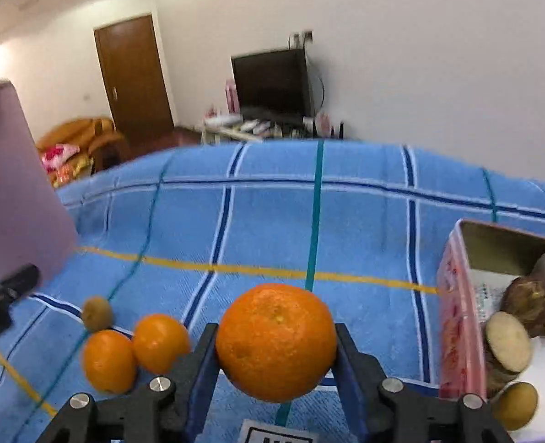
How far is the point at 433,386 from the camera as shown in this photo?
0.12 m

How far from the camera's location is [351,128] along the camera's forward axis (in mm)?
1490

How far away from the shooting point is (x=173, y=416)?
0.06 meters

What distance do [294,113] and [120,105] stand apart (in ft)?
10.32

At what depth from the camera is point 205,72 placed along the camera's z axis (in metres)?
2.65

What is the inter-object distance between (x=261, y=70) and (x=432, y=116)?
3.701 ft

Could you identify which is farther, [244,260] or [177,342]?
[244,260]

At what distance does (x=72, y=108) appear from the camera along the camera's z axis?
3.00 metres

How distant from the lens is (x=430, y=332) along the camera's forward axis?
0.480ft

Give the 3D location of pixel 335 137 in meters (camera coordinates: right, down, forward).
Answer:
(0.323, -0.447, 1.402)

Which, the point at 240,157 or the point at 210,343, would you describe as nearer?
the point at 210,343

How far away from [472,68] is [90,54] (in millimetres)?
4298

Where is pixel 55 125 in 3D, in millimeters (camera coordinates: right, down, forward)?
(-3021, -1477, 2917)

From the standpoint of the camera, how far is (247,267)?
21.2 centimetres

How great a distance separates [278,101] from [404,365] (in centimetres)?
178.8

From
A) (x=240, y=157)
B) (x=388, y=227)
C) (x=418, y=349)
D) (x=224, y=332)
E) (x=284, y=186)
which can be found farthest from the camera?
(x=240, y=157)

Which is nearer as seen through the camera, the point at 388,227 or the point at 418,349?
the point at 418,349

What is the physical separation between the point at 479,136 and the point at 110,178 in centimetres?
125.4

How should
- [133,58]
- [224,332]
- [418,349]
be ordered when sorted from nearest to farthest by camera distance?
[224,332] < [418,349] < [133,58]

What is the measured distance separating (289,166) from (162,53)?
4.41m

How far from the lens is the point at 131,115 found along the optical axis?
3605mm

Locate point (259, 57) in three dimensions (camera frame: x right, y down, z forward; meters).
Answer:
(-0.087, -1.095, 1.638)

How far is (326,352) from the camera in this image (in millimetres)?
89
